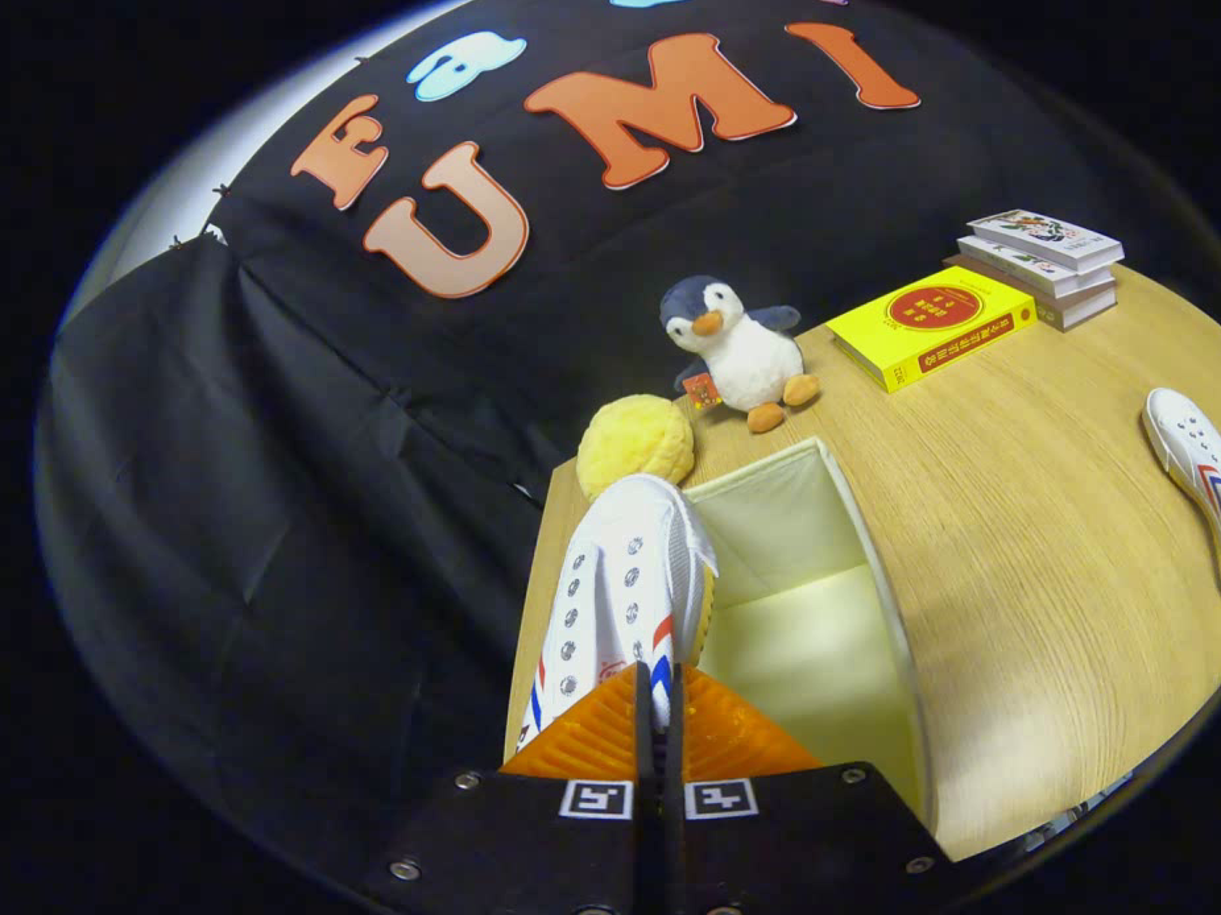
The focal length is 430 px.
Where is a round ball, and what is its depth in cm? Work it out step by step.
Pixel: (634, 443)
Endpoints: (576, 454), (694, 432)
Size in pixels = √((694 − 576)² + (454 − 432)²) = 120 px
True size ≈ 15.0 cm
Distance from the camera = focal length × true size ÷ size in pixels = 430 × 15.0 ÷ 120 = 53.8 cm
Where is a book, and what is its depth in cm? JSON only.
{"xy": [931, 324], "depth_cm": 43.0}
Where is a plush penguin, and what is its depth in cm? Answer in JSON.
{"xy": [739, 351], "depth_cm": 49.4}
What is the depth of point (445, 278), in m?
0.661
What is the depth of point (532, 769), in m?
0.079
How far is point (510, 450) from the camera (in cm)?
99.3
